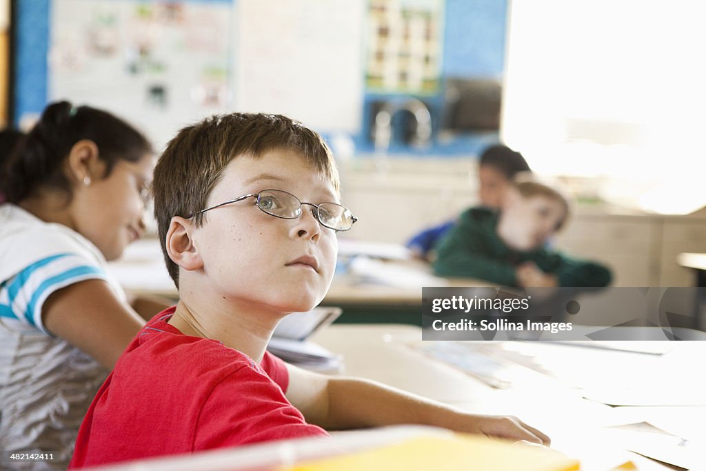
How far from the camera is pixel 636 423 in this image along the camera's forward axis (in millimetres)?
1008

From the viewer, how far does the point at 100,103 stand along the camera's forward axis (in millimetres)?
5512

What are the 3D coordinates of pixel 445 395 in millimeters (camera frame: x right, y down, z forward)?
(147, 255, 1185)

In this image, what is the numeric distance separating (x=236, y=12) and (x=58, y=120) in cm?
443

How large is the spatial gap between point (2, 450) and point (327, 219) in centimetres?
72

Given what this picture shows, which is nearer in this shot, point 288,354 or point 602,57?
point 288,354

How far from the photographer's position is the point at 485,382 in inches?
49.9

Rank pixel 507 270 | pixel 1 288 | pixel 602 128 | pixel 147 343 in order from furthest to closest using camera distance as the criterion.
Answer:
pixel 602 128 → pixel 507 270 → pixel 1 288 → pixel 147 343

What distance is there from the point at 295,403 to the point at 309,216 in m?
0.34

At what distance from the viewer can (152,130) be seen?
5.54m

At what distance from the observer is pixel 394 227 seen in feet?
17.5

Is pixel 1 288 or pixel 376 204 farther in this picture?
pixel 376 204

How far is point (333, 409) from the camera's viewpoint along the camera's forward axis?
3.61ft

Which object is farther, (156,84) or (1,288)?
(156,84)

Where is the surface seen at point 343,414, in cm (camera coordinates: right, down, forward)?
(-1, 26, 109)

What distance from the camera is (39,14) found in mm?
5465

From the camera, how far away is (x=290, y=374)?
1.08 metres

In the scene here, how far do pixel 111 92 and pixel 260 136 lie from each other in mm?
5085

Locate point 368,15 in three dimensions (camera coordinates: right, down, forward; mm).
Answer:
(121, -1709, 5766)

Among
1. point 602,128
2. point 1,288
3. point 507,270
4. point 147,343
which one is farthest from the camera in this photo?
point 602,128

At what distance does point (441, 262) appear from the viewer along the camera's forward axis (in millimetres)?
2857

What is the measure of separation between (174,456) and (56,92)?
17.6ft

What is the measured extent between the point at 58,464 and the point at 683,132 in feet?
19.5
